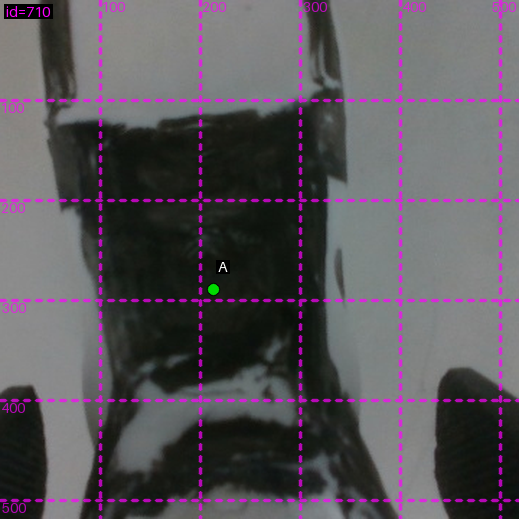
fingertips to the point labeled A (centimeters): 4.1
